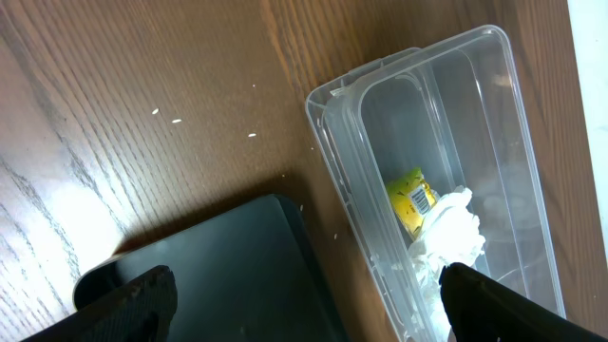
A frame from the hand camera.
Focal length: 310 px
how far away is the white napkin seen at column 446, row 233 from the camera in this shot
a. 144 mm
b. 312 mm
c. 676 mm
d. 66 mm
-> b
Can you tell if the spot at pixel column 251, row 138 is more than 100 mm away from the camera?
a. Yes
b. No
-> a
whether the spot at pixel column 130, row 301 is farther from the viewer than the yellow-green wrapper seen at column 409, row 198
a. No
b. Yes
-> a
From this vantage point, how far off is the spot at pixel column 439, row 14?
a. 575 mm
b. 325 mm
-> b
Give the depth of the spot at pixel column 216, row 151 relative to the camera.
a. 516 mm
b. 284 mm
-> b
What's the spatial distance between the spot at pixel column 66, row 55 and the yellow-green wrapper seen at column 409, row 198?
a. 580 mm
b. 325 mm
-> b
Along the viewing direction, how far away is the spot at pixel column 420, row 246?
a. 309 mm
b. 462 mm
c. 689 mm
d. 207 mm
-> a
